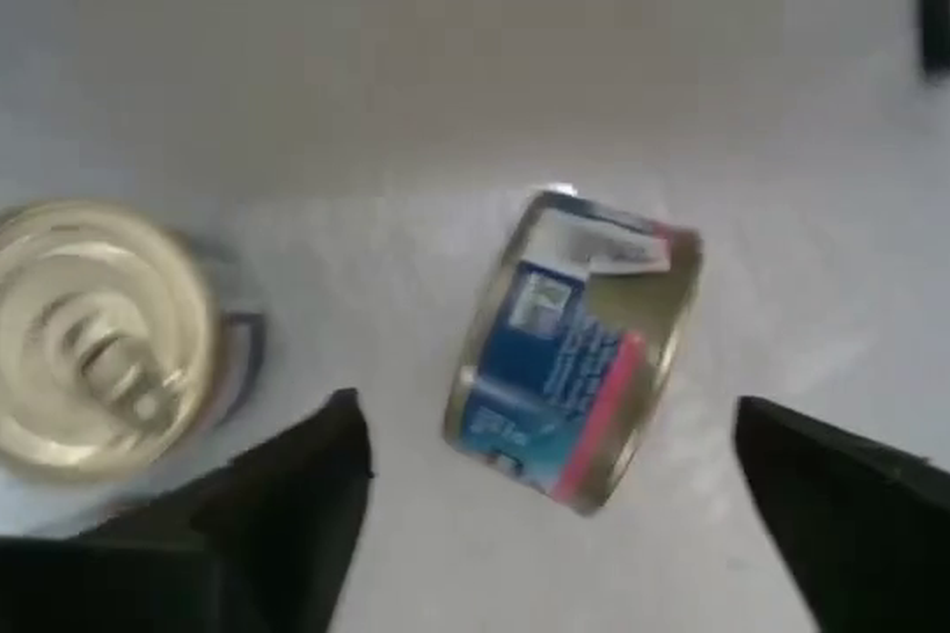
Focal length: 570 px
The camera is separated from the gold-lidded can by 17 centimetres.
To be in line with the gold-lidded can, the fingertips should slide 14 centimetres left.
